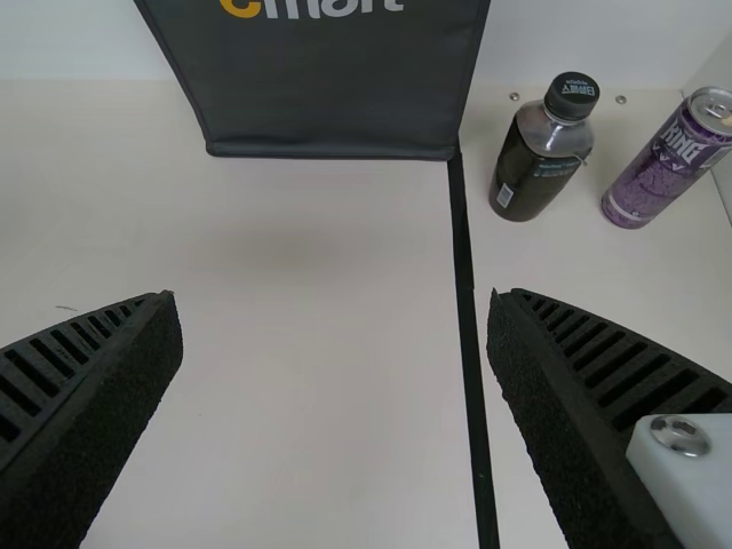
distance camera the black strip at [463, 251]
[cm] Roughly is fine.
approximately 49 centimeters

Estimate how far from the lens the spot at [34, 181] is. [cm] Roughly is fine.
approximately 53 centimeters

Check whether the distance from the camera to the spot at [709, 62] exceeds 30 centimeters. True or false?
true

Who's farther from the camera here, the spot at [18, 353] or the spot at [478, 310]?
the spot at [478, 310]

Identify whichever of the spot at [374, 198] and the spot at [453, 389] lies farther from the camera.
the spot at [374, 198]

